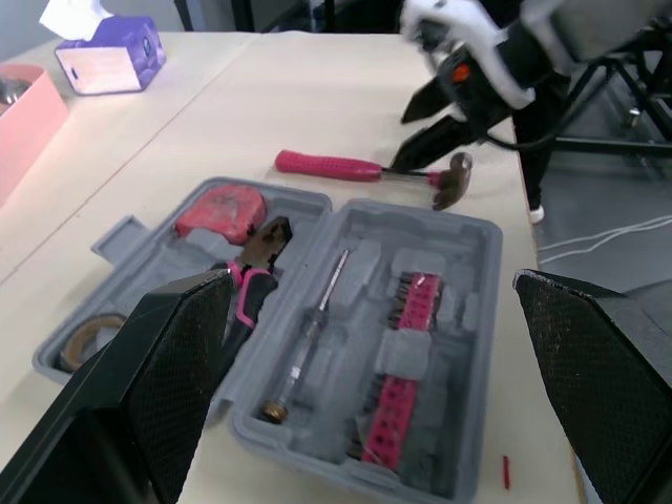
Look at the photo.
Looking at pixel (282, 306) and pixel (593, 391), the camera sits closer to pixel (593, 391).
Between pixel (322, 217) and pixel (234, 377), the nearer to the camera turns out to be pixel (234, 377).
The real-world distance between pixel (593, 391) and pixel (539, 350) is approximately 0.8 in.
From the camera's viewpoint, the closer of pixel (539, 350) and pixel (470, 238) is pixel (539, 350).
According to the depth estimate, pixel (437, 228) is 12.1 in from the camera.
